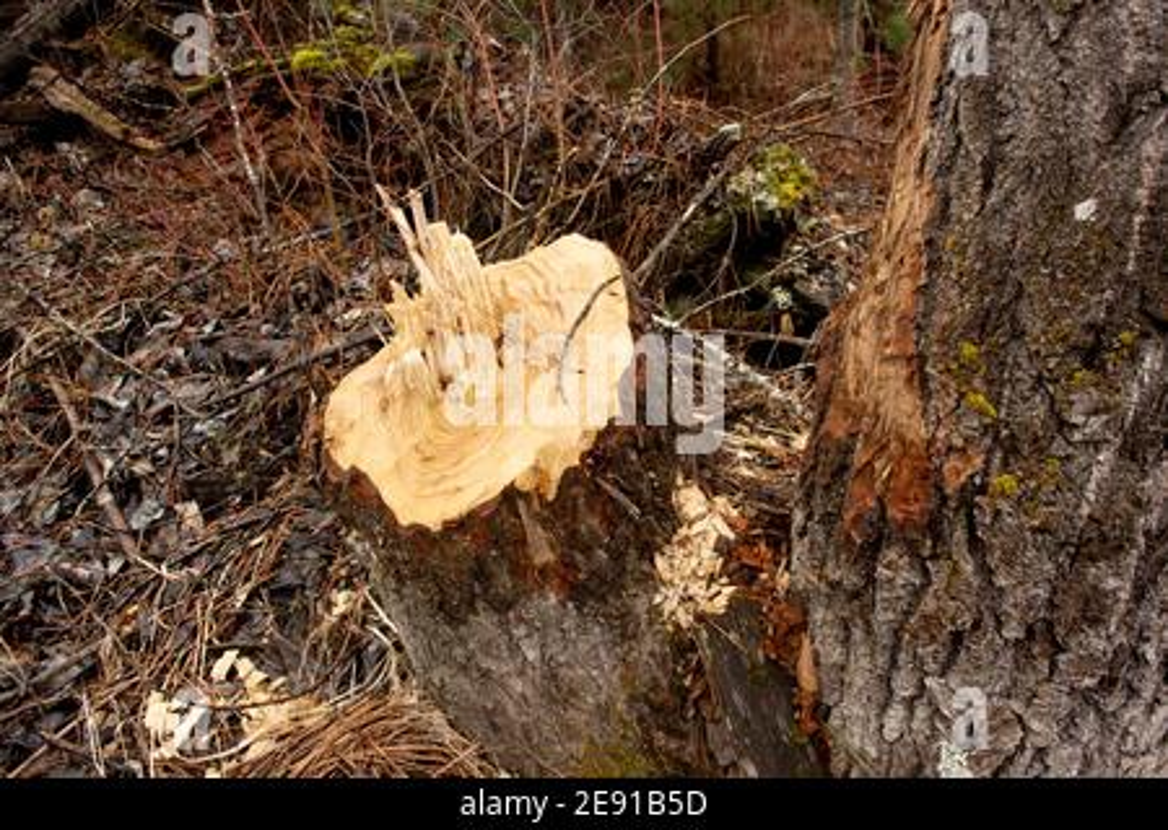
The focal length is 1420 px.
the moss patch at column 772, row 182 real width:
0.13m.
the moss patch at column 772, row 182/the fallen branch at column 297, row 367 farther from lens:
The moss patch.
